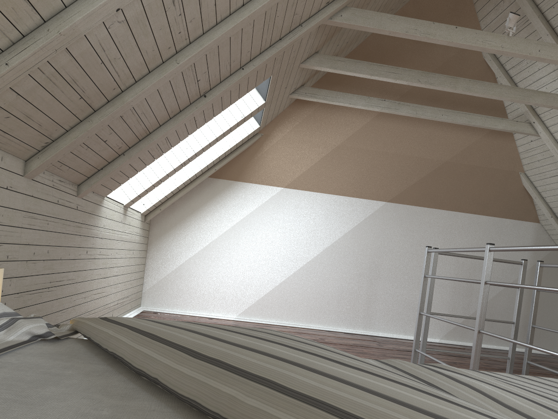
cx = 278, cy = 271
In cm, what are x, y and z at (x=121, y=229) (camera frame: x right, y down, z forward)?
(-109, -29, 331)

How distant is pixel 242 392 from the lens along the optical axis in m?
0.42

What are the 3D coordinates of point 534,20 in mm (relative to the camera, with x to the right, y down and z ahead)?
(1698, -1671, 3188)

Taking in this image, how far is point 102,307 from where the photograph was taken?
10.1ft

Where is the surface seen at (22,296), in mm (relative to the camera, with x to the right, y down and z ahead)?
(-986, 94, 1838)

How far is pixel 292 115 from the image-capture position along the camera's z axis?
13.4 feet

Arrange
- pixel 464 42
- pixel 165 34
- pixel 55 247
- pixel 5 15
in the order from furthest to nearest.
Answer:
1. pixel 464 42
2. pixel 55 247
3. pixel 165 34
4. pixel 5 15

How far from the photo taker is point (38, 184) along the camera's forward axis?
6.11 feet

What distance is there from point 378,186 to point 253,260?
1.37 meters

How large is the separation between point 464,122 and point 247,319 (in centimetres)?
251

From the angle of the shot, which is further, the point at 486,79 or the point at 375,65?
the point at 486,79

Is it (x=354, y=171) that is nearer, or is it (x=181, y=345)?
(x=181, y=345)

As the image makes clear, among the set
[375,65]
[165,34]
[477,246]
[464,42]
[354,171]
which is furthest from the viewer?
[477,246]

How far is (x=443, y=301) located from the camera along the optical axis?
4.72m

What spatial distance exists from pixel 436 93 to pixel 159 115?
8.77 feet

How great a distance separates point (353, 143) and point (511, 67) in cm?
133

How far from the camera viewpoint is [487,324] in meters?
4.77

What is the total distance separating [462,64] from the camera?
12.6 feet

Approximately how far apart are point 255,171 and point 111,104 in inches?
107

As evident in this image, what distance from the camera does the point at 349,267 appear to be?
15.1 feet

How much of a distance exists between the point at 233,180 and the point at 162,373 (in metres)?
4.09

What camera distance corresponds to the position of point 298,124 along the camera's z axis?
4141 millimetres

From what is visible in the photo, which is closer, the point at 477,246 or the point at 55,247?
the point at 55,247
